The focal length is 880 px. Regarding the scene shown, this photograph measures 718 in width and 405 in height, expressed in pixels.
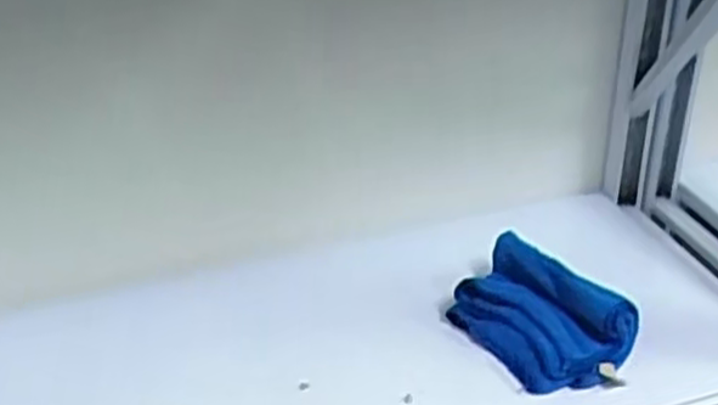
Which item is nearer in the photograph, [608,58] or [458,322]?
[458,322]

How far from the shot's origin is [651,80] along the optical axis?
1.090m

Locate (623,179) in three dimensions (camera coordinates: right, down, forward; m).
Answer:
(0.363, -0.032, 1.215)

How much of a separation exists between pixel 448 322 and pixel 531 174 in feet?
0.807

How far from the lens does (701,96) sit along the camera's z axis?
3.648 ft

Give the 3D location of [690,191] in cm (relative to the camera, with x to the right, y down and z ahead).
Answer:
(45.6, -1.5, 122.0)

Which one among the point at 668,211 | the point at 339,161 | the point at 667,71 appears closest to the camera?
the point at 339,161

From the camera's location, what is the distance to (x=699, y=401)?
878 mm

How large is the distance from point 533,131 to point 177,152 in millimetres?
459

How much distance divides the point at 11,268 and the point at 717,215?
94.5 cm

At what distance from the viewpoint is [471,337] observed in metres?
0.948

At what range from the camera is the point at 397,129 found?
33.52 inches

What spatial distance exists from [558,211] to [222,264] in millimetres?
438

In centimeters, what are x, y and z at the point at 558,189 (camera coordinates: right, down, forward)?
(26.5, -1.8, 117.7)

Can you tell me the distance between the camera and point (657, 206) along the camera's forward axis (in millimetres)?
1209

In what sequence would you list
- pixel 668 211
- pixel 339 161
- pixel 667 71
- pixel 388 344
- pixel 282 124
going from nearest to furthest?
pixel 282 124 < pixel 339 161 < pixel 388 344 < pixel 667 71 < pixel 668 211

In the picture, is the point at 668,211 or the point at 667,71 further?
the point at 668,211

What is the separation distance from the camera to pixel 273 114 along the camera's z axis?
2.369 ft

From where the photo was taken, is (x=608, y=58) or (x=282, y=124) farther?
(x=608, y=58)

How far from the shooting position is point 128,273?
1.004 meters

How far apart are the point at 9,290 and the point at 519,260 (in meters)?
0.578

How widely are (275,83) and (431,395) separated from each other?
1.272ft

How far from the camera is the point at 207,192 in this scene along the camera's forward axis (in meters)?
0.866
